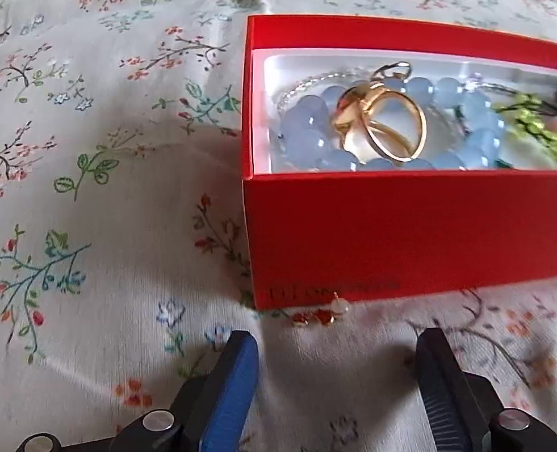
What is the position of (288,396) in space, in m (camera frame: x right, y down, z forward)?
(0.002, 0.049, 0.113)

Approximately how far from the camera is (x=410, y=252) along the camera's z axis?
0.371ft

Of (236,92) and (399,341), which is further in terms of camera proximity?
(236,92)

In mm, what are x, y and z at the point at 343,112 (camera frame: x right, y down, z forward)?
(19, -34, 121)

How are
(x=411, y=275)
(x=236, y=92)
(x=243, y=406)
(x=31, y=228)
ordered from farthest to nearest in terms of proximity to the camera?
(x=236, y=92), (x=31, y=228), (x=411, y=275), (x=243, y=406)

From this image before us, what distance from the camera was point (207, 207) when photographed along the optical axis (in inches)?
5.88

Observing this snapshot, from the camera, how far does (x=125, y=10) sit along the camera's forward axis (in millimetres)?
269

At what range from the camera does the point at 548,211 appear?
10.3 centimetres

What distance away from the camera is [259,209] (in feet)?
0.317

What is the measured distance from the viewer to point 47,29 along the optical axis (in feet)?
0.851

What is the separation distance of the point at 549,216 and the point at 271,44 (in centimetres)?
11.9

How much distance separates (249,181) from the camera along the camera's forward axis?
0.090m

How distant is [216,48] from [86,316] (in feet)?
0.529

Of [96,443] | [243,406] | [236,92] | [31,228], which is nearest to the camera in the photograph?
[96,443]

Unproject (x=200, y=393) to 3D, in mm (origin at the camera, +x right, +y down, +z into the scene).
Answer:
(-19, 38, 89)

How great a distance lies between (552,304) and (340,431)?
0.293 feet

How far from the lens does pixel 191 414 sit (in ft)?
0.267

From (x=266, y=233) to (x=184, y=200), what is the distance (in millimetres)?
57

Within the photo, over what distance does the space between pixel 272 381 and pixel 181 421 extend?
4.1 centimetres

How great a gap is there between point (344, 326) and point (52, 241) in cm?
10.8

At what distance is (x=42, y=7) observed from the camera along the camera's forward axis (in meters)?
0.275

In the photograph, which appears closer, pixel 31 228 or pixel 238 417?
pixel 238 417

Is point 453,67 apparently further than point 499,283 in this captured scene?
Yes
